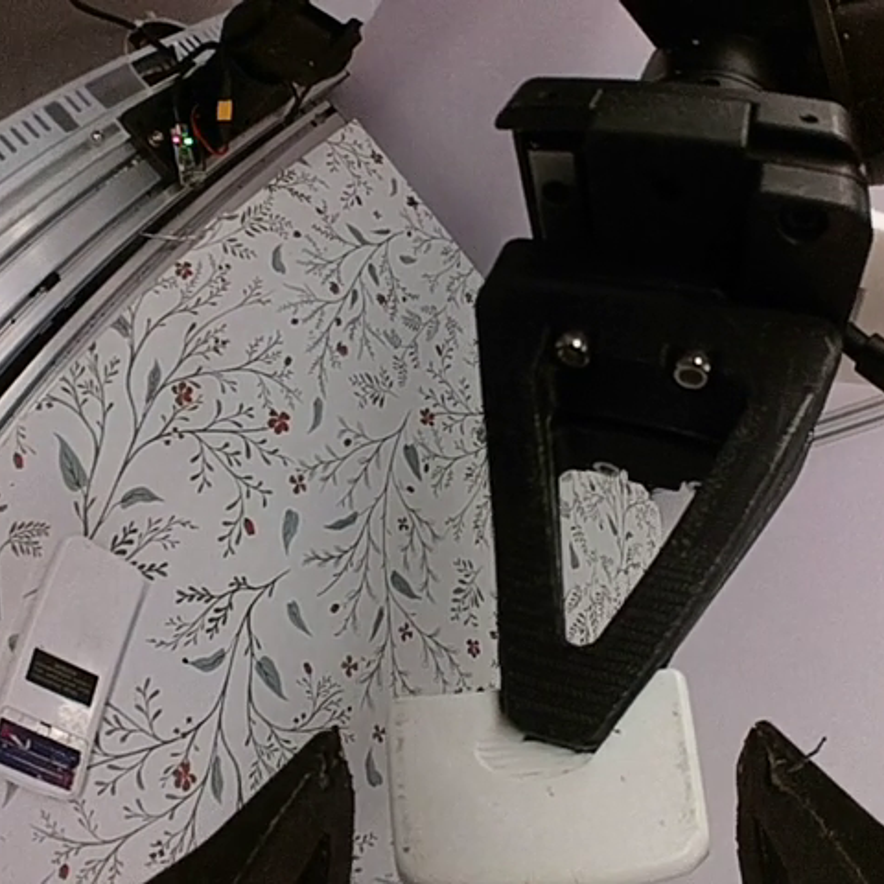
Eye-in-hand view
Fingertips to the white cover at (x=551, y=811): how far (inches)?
~0.5 in.

